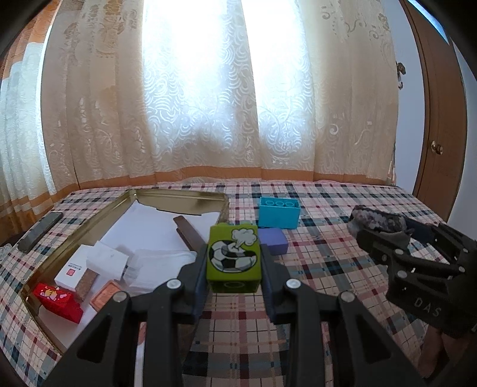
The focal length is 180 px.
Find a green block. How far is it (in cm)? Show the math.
Location: (234, 270)
Endpoints: (207, 257), (260, 258)
Size in the image = sqrt((260 - 207)^2 + (258 - 257)^2) = 53 px
Physical size: about 3.1 cm
Depth = focal length * physical size / size in the image = 180 * 3.1 / 53 = 10.5 cm
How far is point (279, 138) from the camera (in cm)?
41.3
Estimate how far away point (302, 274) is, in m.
0.200
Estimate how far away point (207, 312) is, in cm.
15.8
